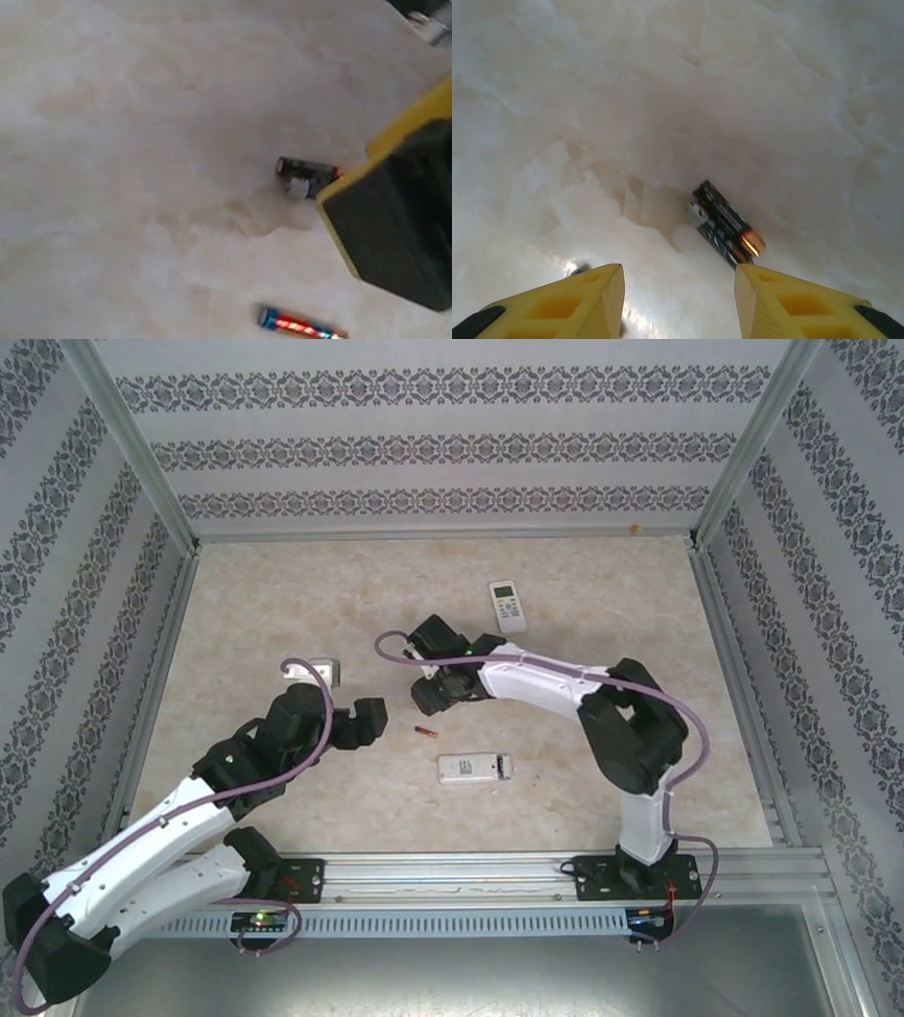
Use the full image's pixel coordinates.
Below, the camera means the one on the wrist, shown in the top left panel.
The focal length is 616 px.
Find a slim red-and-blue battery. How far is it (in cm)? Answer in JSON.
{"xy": [303, 325], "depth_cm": 28.1}
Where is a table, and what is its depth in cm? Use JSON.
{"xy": [116, 207], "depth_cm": 28.5}
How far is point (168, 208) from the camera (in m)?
0.29
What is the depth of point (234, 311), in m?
0.28
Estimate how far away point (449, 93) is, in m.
0.24
